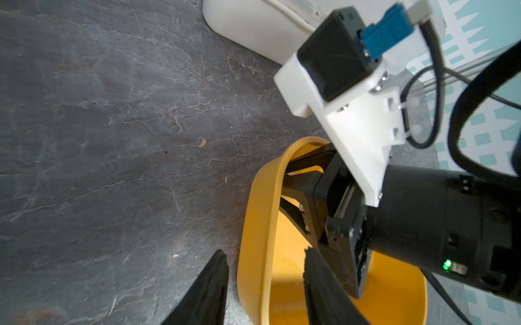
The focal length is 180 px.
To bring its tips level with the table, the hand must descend 8.1cm.
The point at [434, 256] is 13.0cm above the table.
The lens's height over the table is 16.8cm.
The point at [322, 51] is 12.1cm above the table.
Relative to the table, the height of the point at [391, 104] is 13.2cm.
